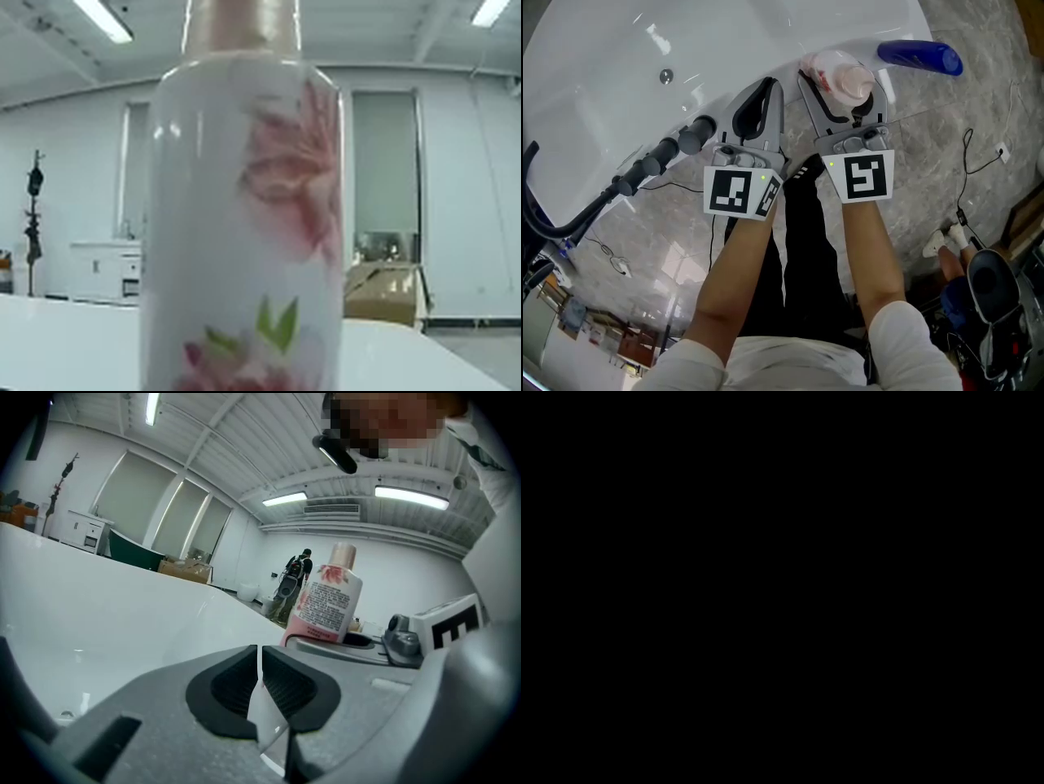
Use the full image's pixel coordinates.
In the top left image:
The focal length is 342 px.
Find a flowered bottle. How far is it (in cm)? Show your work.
Pixel: (235, 339)
Edges: (143, 348), (338, 357)
Size in pixels = √((338 - 143)² + (357 - 348)²) = 195 px
Real size ≈ 5.0 cm
Distance from the camera = focal length × real size / size in pixels = 342 × 5.0 / 195 = 8.8 cm
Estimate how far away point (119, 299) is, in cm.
337.8
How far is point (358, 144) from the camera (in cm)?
358.1
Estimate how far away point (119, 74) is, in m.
3.690
